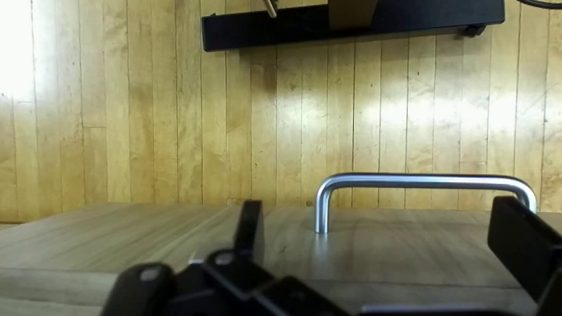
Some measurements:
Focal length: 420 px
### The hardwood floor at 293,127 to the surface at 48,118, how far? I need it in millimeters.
586

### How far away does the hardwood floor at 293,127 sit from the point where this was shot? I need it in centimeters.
95

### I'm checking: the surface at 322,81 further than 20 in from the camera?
Yes

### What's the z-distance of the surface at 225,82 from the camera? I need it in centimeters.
97

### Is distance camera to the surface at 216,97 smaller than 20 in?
No

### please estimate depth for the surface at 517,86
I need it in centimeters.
89

